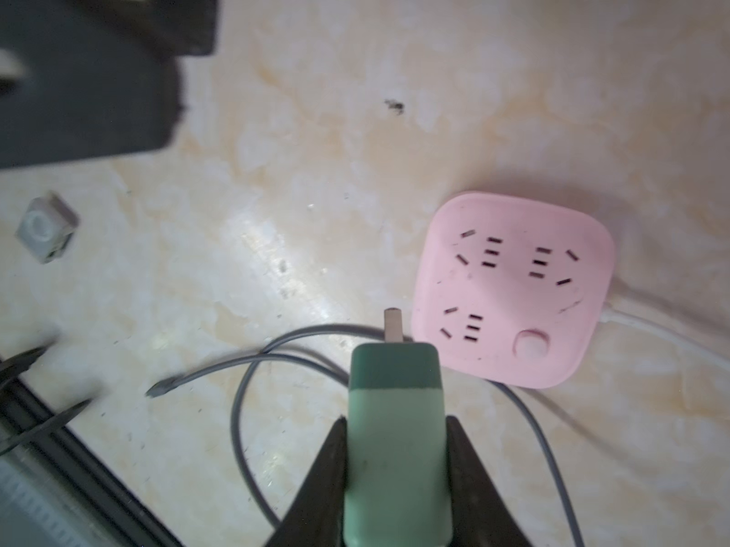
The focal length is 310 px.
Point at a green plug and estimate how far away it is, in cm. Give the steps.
Location: (398, 500)
Edge pixels: (347, 427), (445, 427)
Size in the image = 445 - 347 = 98 px
Actual size ~ 2.5 cm
Distance from the camera = focal length * actual size / size in the image = 310 * 2.5 / 98 = 7.9 cm
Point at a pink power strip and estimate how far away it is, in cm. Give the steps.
Location: (516, 259)
Edge pixels: (420, 266), (600, 312)
Size in the image = sqrt((600 - 420)**2 + (312 - 266)**2) = 186 px
Actual size ~ 9.6 cm
Distance from the camera = focal length * actual size / size in the image = 310 * 9.6 / 186 = 16.0 cm
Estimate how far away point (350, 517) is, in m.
0.073
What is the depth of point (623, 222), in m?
0.174
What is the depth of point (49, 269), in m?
0.251
